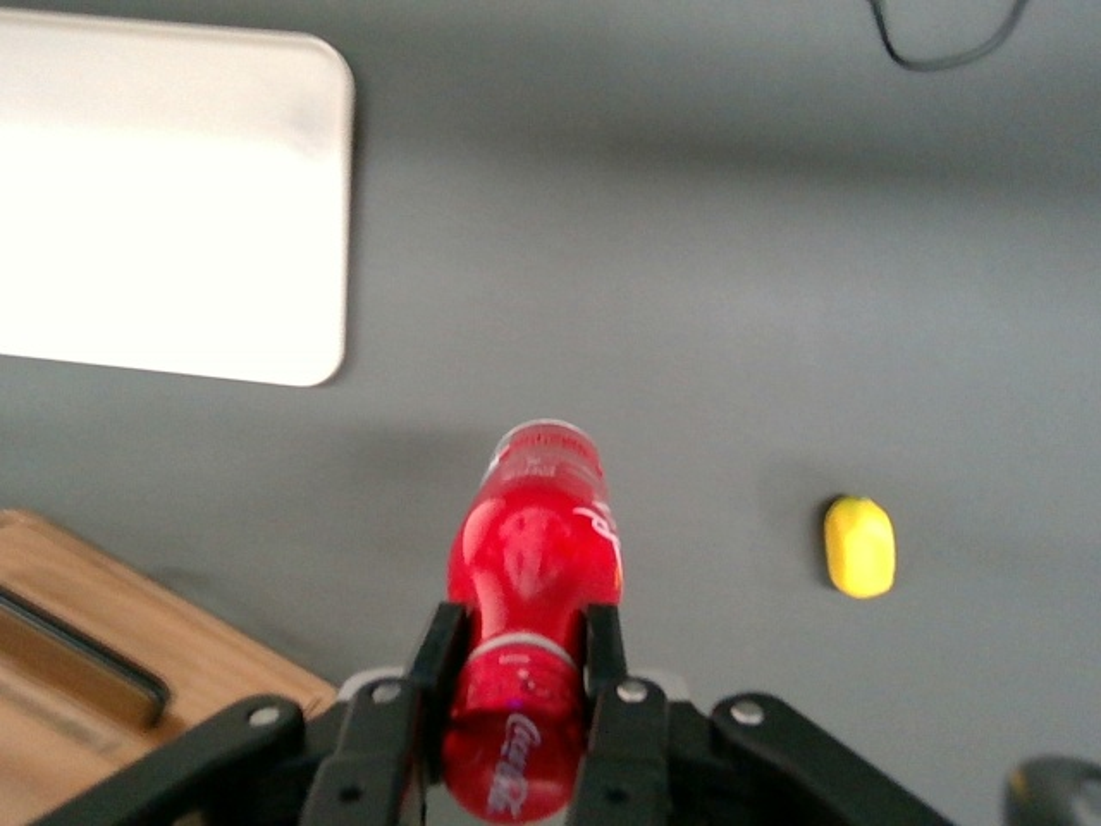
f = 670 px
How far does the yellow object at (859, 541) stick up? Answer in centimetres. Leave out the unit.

4

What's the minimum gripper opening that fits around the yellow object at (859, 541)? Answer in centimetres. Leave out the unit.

5

